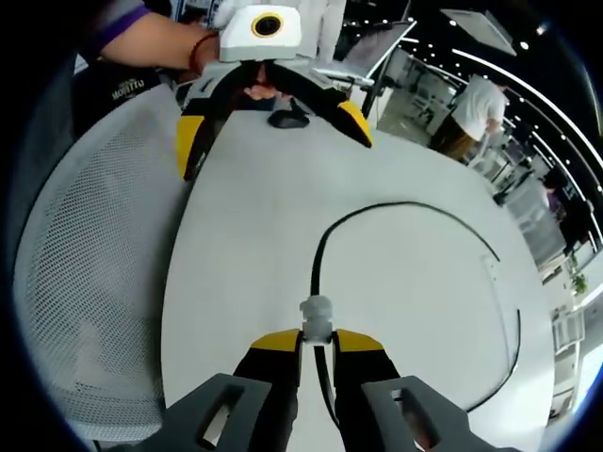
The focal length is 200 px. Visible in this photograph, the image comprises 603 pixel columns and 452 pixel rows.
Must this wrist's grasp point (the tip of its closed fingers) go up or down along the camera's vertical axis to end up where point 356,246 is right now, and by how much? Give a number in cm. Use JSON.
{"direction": "up", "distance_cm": 4.6}

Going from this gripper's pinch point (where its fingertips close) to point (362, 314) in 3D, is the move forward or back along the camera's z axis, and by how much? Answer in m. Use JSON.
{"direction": "forward", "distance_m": 0.087}

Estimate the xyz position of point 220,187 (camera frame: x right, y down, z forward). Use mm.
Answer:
(-134, -70, 272)

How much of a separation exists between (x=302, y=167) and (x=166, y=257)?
0.263 m

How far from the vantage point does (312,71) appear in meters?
0.155

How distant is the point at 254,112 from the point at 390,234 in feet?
1.455

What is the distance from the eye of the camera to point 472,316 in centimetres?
23.8

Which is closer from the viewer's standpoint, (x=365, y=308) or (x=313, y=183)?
(x=365, y=308)

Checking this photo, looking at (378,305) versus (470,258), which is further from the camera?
(470,258)

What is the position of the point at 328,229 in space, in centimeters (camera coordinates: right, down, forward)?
(2.4, -0.7, 26.8)

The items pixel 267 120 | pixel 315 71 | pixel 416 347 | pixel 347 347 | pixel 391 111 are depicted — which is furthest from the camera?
pixel 391 111

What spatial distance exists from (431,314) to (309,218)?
0.222m

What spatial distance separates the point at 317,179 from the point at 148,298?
0.307 meters

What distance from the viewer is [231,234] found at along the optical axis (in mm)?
233

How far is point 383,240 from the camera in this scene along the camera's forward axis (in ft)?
0.930

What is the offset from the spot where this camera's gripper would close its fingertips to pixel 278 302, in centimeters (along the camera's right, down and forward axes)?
(-3.8, 1.1, 7.6)

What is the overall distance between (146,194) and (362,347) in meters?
0.279

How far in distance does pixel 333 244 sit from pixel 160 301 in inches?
9.32

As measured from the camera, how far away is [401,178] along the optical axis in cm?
40.1

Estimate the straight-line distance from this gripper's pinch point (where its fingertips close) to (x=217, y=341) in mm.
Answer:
112

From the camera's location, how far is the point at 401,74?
3399mm

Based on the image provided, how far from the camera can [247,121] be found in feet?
1.321

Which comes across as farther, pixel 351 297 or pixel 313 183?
pixel 313 183

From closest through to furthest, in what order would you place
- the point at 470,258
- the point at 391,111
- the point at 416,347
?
1. the point at 416,347
2. the point at 470,258
3. the point at 391,111

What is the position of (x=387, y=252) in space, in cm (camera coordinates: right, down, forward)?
(11.1, 2.6, 27.2)

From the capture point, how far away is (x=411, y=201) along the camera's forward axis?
0.357m

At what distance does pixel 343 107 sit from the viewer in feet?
0.496
